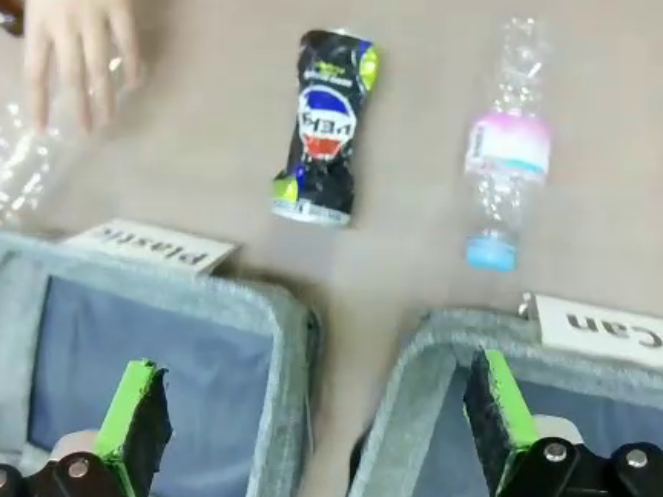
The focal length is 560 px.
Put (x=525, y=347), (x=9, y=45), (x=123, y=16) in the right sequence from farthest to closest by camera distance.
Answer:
(x=9, y=45), (x=123, y=16), (x=525, y=347)

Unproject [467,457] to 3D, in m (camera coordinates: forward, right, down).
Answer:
(0.381, 0.100, 0.153)

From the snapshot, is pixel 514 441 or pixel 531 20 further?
pixel 531 20

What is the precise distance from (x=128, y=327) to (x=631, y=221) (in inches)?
15.65

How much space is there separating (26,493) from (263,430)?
0.708ft

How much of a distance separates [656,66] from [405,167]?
0.21 meters

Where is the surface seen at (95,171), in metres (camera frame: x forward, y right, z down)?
(0.444, -0.202, -0.065)

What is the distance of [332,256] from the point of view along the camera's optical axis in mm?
405

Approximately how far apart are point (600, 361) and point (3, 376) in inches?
18.88

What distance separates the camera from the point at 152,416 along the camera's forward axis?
0.474 feet

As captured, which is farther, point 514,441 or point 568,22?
point 568,22

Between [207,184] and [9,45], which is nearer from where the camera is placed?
[207,184]

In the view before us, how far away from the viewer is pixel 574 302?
1.204 ft

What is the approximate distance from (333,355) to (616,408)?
0.699 feet

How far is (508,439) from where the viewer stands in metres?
0.12

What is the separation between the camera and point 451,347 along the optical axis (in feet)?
1.23

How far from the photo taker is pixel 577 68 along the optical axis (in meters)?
0.37

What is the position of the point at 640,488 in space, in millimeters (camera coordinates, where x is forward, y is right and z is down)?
(98, 66, 51)

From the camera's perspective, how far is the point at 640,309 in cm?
36.1

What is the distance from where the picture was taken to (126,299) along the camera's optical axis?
1.418 ft

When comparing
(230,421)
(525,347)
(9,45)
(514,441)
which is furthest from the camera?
(9,45)

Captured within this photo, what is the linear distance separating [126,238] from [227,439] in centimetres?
17.4

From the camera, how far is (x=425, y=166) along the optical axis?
1.283 ft
